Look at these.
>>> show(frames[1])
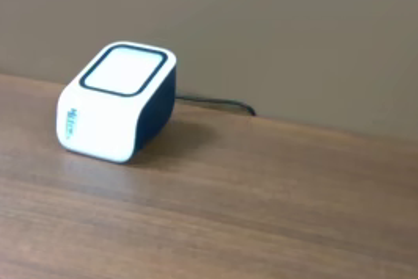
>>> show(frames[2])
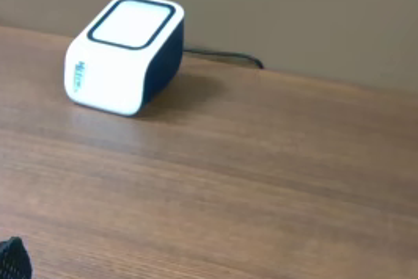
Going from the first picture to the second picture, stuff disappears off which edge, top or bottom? top
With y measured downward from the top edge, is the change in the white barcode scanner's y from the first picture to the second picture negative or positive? negative
